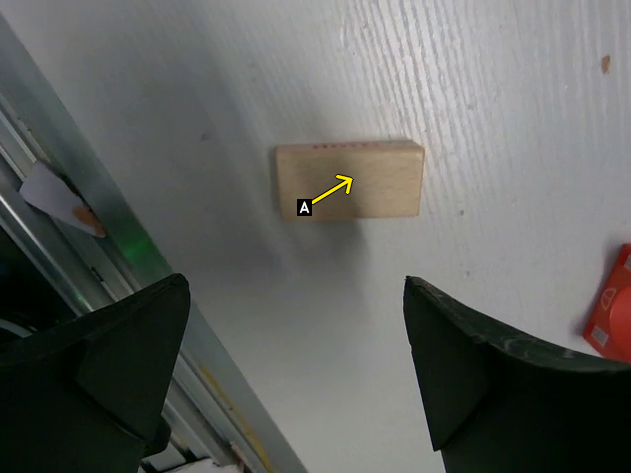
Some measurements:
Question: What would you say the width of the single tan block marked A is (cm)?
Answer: Probably around 3.3 cm.

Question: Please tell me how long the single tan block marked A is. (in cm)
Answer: It's 6.4 cm long.

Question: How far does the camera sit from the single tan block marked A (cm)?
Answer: 16.0 cm, roughly.

